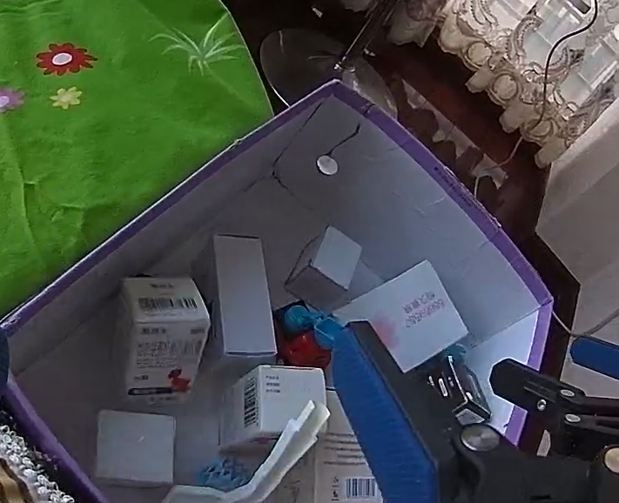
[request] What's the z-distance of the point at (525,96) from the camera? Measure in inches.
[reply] ~61.9 in
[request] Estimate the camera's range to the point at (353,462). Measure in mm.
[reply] ~313 mm
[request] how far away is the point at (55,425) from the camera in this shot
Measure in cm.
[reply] ~27.4 cm
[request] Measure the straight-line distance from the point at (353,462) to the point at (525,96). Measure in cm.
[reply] ~154.7 cm
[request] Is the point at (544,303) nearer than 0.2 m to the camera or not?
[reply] no
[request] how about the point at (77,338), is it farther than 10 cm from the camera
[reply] yes
